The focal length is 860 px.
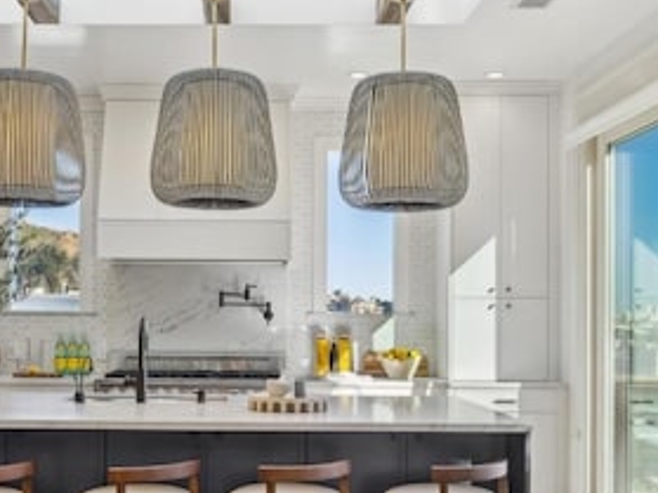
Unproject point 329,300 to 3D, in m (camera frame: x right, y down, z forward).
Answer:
(-0.01, 0.38, 5.90)

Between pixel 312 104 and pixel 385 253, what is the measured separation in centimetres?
112

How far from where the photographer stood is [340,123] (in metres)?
5.94

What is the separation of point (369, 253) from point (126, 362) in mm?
1815

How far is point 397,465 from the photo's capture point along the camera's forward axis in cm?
328

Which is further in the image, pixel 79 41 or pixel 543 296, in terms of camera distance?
pixel 543 296

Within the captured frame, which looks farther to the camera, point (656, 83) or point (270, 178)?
point (656, 83)

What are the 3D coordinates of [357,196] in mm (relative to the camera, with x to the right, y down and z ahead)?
(98, -177, 3219)

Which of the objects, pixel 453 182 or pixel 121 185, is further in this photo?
pixel 121 185

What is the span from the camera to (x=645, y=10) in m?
4.39

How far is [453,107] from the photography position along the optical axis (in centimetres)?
320

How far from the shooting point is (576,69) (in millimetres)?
5398

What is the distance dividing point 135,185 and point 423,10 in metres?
2.08

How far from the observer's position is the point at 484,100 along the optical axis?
570cm

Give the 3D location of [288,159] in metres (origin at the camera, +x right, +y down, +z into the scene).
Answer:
(-0.26, -0.54, 5.51)

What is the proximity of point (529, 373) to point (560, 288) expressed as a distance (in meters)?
0.57

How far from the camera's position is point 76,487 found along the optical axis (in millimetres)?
3157

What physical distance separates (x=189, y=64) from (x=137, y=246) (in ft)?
3.77

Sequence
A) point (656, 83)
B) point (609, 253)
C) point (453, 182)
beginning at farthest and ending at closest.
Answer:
point (609, 253) > point (656, 83) > point (453, 182)

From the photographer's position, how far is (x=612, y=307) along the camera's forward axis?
503cm

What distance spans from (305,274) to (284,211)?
643mm

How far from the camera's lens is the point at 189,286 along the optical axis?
5846mm

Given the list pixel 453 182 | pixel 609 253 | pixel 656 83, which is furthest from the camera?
pixel 609 253
